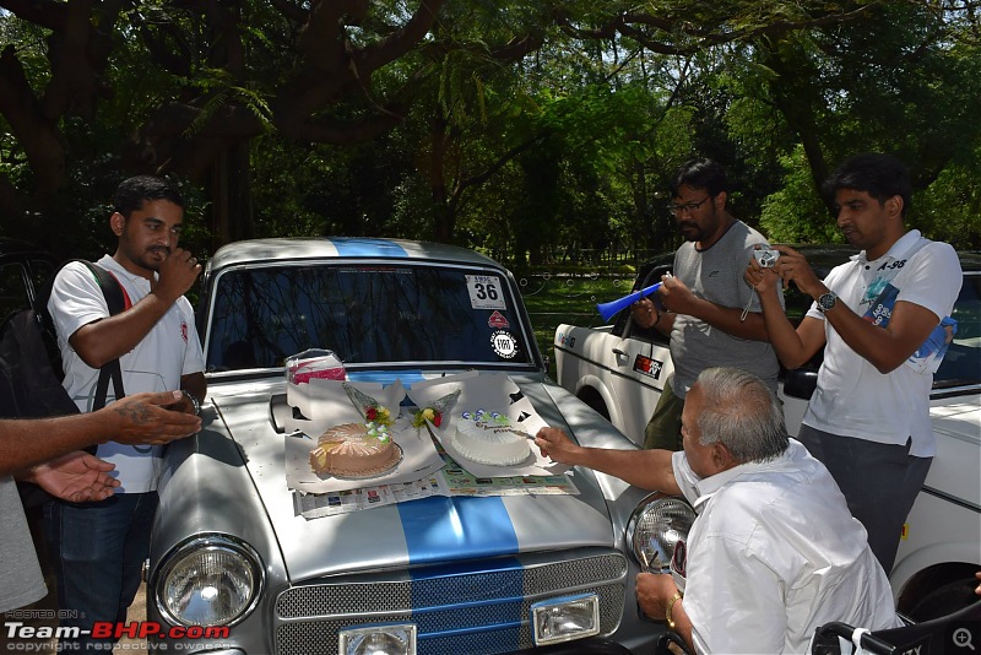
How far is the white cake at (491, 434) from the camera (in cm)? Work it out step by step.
Opposite edges: (451, 434), (531, 451)
Physical size: about 31.9 cm
Apparent size = sqrt((531 - 451)^2 + (451 - 434)^2) = 82 px
Focal length: about 830 px
Distance = focal length * physical size / apparent size = 830 * 31.9 / 82 = 322.9 cm
